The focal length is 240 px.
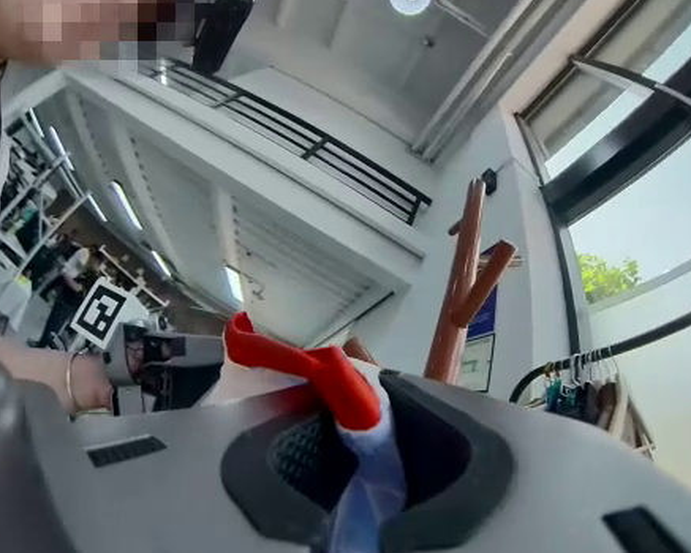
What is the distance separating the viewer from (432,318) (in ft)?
4.023

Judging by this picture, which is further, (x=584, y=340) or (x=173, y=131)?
(x=173, y=131)

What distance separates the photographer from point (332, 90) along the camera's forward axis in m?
3.104

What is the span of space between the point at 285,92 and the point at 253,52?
1398mm

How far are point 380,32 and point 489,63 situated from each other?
200.2cm

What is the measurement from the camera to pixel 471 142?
7.146ft

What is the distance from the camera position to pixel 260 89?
2712 mm

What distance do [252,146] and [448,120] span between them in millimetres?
2495

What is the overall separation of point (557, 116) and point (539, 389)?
2647mm

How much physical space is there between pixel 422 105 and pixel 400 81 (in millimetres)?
557

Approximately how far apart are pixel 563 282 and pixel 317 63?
4.612 metres

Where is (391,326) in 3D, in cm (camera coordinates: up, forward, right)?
(-38.2, 177.2, 34.1)

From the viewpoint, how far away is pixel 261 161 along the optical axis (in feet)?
6.035

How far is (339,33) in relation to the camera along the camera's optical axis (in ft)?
9.485

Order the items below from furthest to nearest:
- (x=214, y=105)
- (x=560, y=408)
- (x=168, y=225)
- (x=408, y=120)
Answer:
1. (x=168, y=225)
2. (x=408, y=120)
3. (x=214, y=105)
4. (x=560, y=408)

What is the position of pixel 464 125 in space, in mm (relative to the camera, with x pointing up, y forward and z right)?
(1963, 2482, 1507)

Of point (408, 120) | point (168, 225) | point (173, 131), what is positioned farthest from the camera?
point (168, 225)

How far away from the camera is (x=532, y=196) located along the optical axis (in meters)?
1.007

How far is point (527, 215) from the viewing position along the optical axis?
2.883ft

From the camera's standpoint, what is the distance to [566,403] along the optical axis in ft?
0.873

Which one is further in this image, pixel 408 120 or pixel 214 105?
pixel 408 120

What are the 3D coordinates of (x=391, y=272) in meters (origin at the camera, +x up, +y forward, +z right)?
(0.027, 1.811, 0.352)

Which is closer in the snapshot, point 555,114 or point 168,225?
point 555,114
